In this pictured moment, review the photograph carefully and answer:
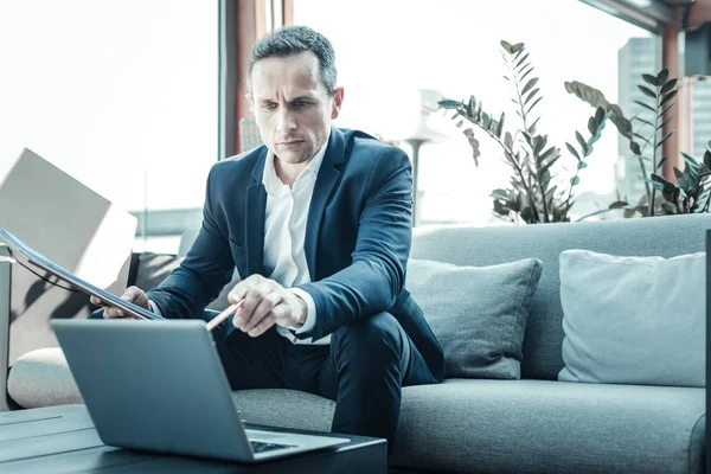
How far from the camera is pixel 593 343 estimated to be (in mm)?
1981

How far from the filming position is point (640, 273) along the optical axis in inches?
78.3

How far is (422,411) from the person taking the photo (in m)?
1.73

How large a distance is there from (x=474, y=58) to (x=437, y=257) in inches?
112

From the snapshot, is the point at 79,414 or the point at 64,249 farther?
the point at 64,249

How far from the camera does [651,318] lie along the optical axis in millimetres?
1910

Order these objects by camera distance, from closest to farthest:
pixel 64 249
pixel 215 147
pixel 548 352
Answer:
1. pixel 548 352
2. pixel 64 249
3. pixel 215 147

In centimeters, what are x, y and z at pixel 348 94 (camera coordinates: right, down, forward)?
(-3, -72, 442)

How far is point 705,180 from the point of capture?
102 inches

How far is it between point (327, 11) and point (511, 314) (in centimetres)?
277

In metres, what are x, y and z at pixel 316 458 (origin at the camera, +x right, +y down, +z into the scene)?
(-0.04, 0.25, 0.97)

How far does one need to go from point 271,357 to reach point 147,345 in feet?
3.09

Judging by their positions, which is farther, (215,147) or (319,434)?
(215,147)

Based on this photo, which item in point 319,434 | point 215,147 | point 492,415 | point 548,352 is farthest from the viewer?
point 215,147

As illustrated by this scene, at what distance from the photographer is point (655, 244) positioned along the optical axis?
209cm

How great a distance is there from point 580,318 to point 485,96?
3279 mm

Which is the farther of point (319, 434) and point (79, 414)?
point (79, 414)

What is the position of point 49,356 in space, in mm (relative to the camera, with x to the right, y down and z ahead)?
(-881, 343, 2516)

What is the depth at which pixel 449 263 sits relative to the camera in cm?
242

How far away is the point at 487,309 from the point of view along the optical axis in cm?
214

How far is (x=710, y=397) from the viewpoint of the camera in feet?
4.78

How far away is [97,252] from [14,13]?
4.01 feet

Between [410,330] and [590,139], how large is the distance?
107cm
